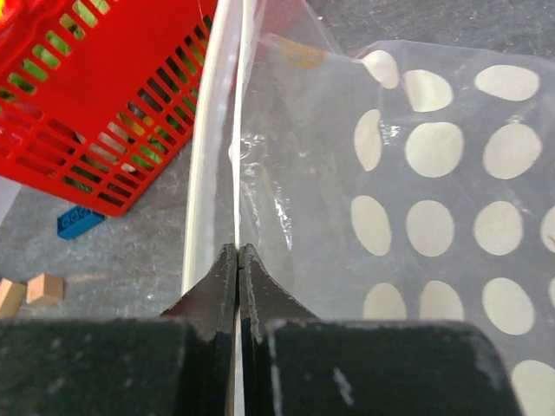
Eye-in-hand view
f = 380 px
[request] I'd like the distance from the camera to the spot at column 105, row 27.
a: 690 millimetres
b: 320 millimetres
c: 1014 millimetres
d: 470 millimetres
[reply] b
[request] By what amount is the spot at column 537, row 236 deeper than the spot at column 51, row 394?
a: 419 millimetres
b: 281 millimetres
c: 188 millimetres
d: 126 millimetres
[reply] b
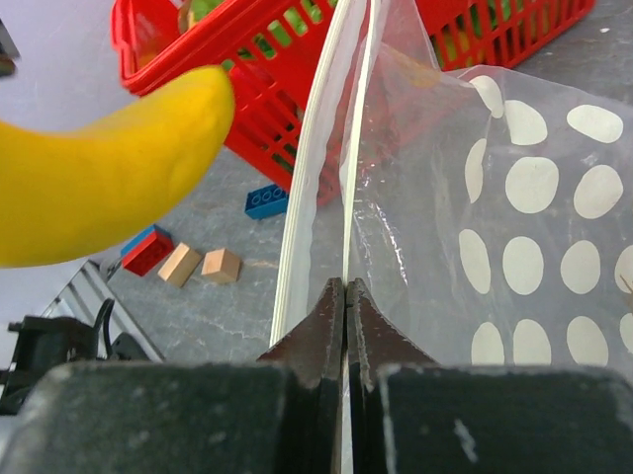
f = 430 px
[request] I'd like the distance from the camera to the spot at column 483, row 374.
a: 16 millimetres
b: 33 millimetres
c: 68 millimetres
d: 143 millimetres
[reply] b
[request] By what amount is the spot at column 220, row 261 deeper than the spot at column 124, row 414?
a: 2072 millimetres
b: 469 millimetres
c: 986 millimetres
[reply] b
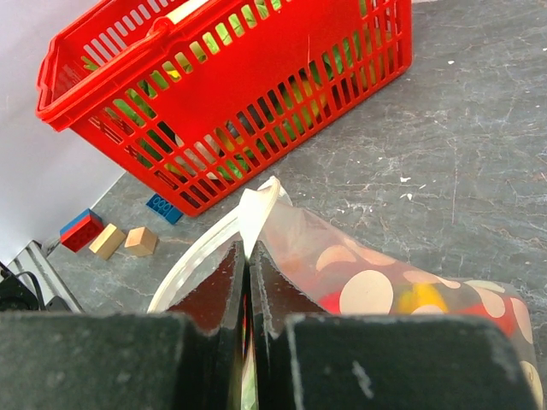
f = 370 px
[request] I'd like the distance from the camera to the spot at column 402, row 74.
a: 527 millimetres
b: 891 millimetres
c: 312 millimetres
[reply] a
[request] By what amount is the spot at column 213, row 196 deeper than the spot at column 379, row 197?
a: 54 millimetres
b: 91 millimetres
[reply] b
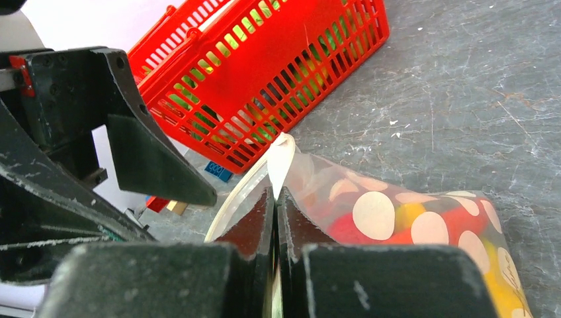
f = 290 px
[request] I'd like the distance from the camera to the spot at column 124, row 77.
a: 123 millimetres
b: 184 millimetres
[reply] b
[request] By what amount is the spot at column 504, row 156 deeper than the spot at column 63, row 252?
a: 431 millimetres
b: 157 millimetres
c: 308 millimetres
d: 219 millimetres
[reply] b
